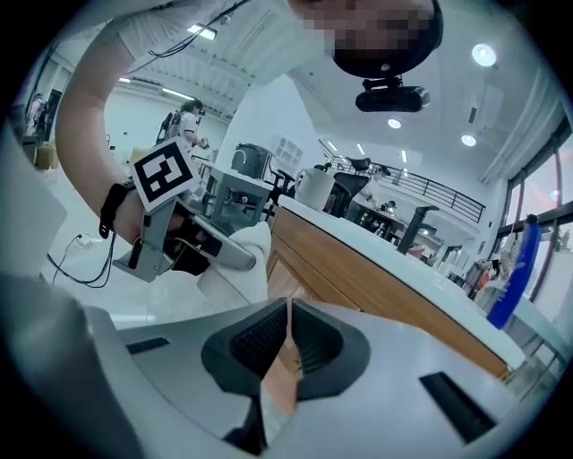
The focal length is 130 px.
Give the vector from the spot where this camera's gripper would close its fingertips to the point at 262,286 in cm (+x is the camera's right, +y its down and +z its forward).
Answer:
(-3.5, 3.1, 8.8)

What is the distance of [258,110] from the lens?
236.7 cm

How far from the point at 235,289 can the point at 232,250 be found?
0.059m

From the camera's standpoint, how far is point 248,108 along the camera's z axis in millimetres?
2162

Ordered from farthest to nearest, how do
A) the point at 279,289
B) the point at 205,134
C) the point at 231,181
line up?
the point at 205,134 > the point at 231,181 > the point at 279,289

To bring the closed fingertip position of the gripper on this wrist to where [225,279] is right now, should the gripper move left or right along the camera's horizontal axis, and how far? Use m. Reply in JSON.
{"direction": "left", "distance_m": 0.085}

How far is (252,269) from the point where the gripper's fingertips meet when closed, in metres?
0.099

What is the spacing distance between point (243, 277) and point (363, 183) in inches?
60.81

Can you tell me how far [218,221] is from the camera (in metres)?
0.990

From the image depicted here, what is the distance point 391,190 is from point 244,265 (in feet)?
23.232

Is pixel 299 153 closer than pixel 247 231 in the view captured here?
No

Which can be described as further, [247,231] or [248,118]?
[248,118]

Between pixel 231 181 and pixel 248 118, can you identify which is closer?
pixel 231 181

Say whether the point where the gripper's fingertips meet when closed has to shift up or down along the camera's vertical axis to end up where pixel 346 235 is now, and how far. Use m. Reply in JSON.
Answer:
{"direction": "up", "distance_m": 0.045}

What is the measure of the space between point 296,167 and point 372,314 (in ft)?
14.780

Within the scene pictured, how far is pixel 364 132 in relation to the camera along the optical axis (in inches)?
221.17

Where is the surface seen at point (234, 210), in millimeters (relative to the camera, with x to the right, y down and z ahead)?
(-562, -206, 1283)

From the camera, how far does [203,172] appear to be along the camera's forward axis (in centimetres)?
176.6

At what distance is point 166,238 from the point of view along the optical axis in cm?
12.4

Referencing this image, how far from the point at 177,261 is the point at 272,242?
0.764 feet

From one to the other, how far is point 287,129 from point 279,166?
108.8 centimetres

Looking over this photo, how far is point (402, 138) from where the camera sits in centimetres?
446.8

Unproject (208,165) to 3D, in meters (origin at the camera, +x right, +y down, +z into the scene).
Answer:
(-1.110, -0.884, 1.557)

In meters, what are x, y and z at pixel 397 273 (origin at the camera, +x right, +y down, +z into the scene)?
(0.152, 0.061, 0.157)

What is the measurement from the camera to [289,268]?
30.7 cm

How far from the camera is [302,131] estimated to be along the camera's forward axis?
12.001 feet

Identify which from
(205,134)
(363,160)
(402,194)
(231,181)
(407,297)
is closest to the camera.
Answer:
(407,297)
